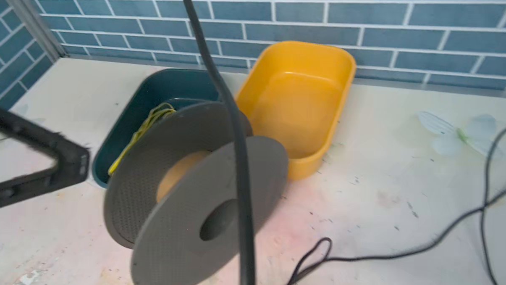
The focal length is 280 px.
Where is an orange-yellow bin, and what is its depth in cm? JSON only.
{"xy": [294, 91], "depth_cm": 53.9}
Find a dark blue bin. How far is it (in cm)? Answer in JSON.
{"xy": [182, 88], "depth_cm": 55.6}
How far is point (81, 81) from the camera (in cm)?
68.2
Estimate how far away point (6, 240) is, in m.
0.455
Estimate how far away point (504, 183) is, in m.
0.383
